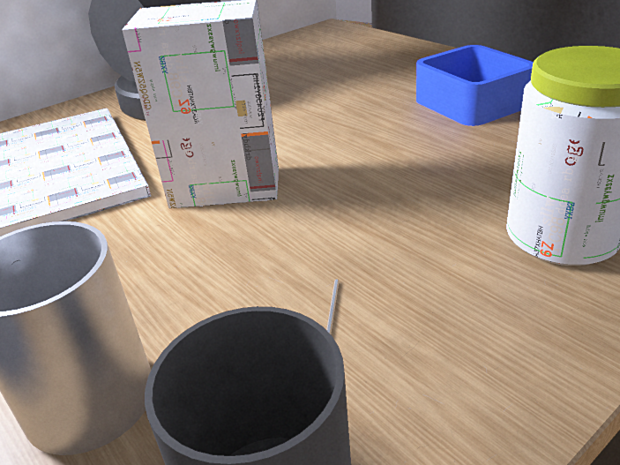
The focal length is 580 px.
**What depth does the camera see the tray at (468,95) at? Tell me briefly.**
Looks like 61.2cm.

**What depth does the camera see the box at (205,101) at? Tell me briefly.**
Looks like 47.9cm.

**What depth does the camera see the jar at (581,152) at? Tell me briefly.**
Looks like 36.9cm.

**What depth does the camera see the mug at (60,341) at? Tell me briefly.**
Looks like 28.7cm.

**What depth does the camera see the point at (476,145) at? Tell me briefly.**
Looks like 59.2cm.

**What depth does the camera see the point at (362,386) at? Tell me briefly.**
Looks like 35.1cm.

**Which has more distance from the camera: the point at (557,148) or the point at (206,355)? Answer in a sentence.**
That would be the point at (557,148).

